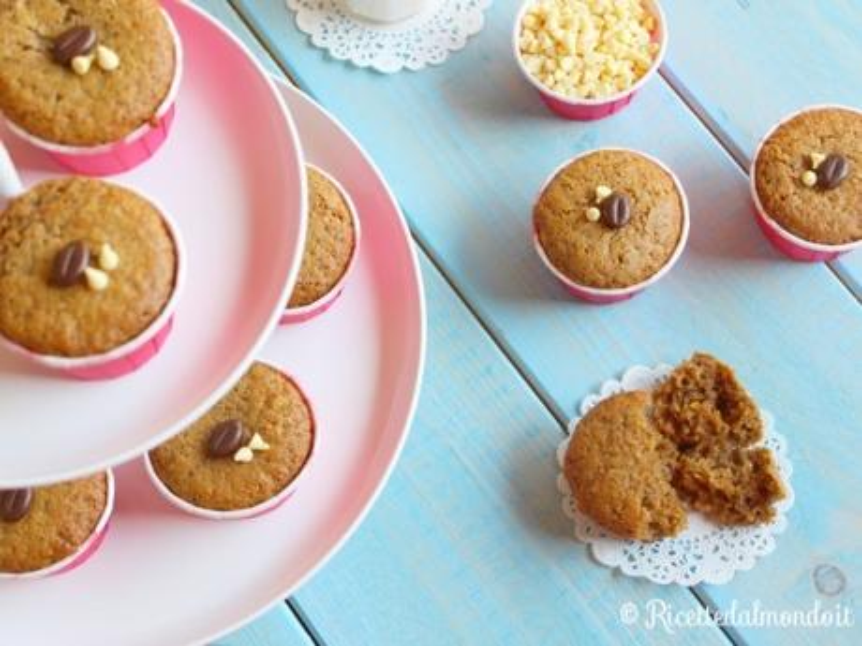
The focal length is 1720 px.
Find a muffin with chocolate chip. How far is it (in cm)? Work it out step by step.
Location: (240, 448)
Edge pixels: (171, 500), (304, 397)
Apparent span = √((304 - 171)² + (500 - 397)²) = 168 px
Actual span ≈ 6.6 cm
Depth = focal length × actual span / apparent span = 1720 × 6.6 / 168 = 67.6 cm
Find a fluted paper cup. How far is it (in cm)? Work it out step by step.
Location: (340, 285)
Edge pixels: (310, 319), (349, 193)
Apparent span = √((349 - 310)² + (319 - 193)²) = 132 px
Actual span ≈ 5.3 cm
Depth = focal length × actual span / apparent span = 1720 × 5.3 / 132 = 69.1 cm
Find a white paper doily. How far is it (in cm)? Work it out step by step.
Location: (699, 532)
Edge pixels: (563, 440), (752, 566)
Apparent span = √((752 - 563)² + (566 - 440)²) = 227 px
Actual span ≈ 9.7 cm
Depth = focal length × actual span / apparent span = 1720 × 9.7 / 227 = 73.5 cm
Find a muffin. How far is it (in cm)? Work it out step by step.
Location: (675, 455)
Edge pixels: (564, 474), (761, 439)
Apparent span = √((761 - 564)² + (474 - 439)²) = 200 px
Actual span ≈ 8.5 cm
Depth = focal length × actual span / apparent span = 1720 × 8.5 / 200 = 73.1 cm
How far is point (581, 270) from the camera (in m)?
0.752
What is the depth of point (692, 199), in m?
0.792
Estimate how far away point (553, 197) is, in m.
0.762
